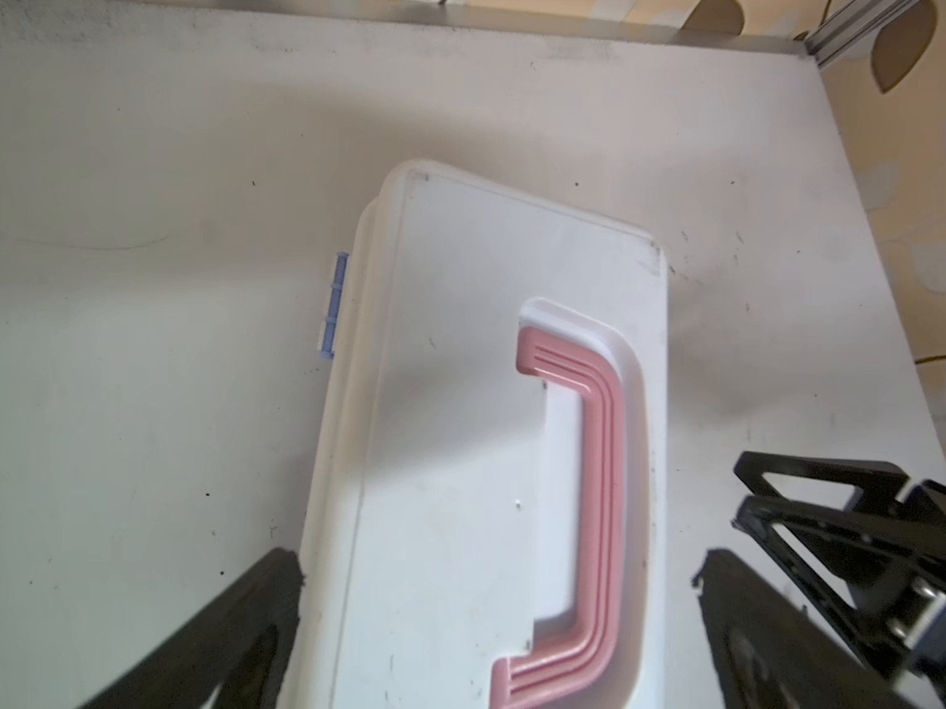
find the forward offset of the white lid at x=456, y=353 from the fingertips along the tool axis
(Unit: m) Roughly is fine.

0.07

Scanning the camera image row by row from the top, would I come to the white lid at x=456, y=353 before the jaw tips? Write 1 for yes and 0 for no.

1

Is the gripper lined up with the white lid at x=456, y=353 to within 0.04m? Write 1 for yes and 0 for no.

1

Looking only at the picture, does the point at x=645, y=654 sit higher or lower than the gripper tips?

lower

